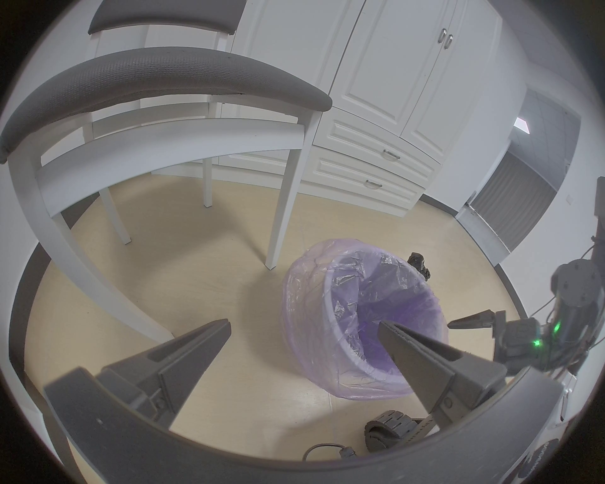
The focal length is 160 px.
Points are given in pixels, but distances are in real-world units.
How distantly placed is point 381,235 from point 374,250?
0.597 meters

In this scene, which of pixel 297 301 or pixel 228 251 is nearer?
pixel 297 301

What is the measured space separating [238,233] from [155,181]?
565 millimetres

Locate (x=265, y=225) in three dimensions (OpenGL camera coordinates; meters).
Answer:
(-0.137, 0.067, -0.612)

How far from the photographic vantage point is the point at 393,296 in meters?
0.294

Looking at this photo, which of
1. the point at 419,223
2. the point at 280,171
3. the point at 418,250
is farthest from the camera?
the point at 419,223

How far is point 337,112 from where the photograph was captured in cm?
55.3

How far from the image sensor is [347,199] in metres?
0.914

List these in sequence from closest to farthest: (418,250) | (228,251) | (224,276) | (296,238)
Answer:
1. (224,276)
2. (228,251)
3. (296,238)
4. (418,250)

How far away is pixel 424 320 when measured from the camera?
240 millimetres

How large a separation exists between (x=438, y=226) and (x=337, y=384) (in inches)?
67.83

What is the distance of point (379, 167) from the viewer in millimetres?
756

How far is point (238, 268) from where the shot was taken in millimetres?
454

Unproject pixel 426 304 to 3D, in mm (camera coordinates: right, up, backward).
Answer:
(238, -118, -251)

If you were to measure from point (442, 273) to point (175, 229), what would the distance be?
1295 mm

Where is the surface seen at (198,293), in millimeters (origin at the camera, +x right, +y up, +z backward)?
(-266, -130, -368)

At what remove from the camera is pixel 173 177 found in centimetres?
65.4

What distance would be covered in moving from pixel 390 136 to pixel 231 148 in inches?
31.56

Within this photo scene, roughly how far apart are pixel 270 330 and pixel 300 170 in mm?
361

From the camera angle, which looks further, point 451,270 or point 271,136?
point 451,270

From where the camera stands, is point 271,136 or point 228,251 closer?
point 271,136

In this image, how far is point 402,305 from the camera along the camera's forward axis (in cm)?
28.8

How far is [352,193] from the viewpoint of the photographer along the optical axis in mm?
880
